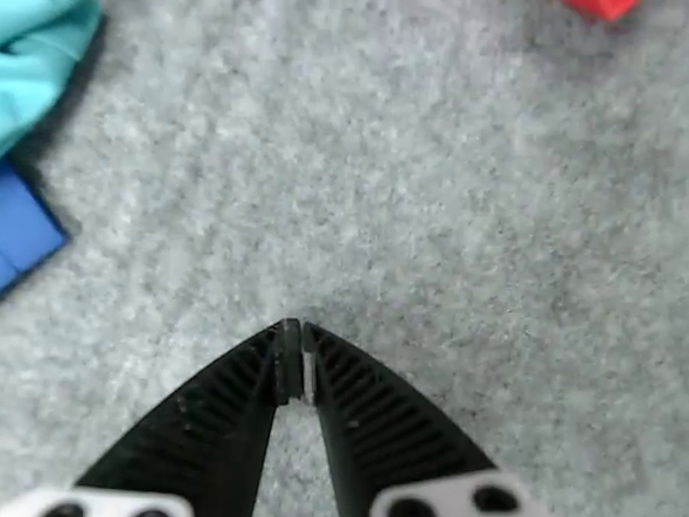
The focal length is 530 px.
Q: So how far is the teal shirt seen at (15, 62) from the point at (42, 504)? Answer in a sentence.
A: The distance is about 8.3 cm.
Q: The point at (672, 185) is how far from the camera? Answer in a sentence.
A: It's about 12.0 cm away.
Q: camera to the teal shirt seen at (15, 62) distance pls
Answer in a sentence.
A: The camera is 10.3 cm from the teal shirt seen at (15, 62).
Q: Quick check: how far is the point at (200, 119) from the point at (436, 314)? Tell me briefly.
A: Roughly 6.8 cm in a straight line.
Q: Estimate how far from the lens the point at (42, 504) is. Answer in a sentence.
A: The camera is 7.1 cm from the point at (42, 504).
